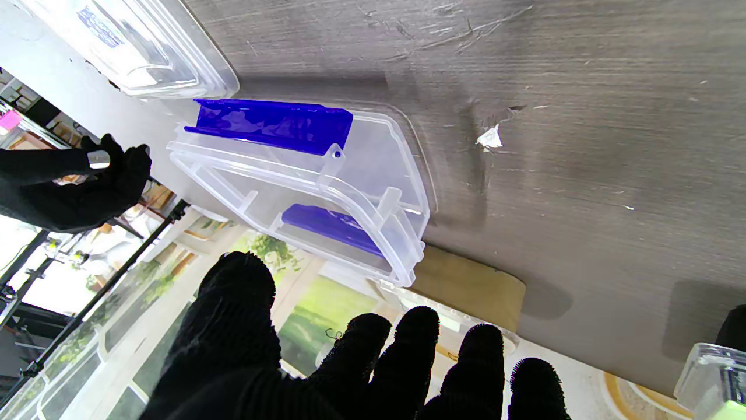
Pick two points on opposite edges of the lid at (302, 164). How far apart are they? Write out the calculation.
Real size ≈ 19.4 cm
Opposite edges: (197, 122), (428, 216)
Size in the image = sqrt((428 - 197)^2 + (216 - 122)^2) = 249 px
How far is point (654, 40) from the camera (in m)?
0.10
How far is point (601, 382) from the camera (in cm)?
38.4
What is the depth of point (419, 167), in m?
0.23
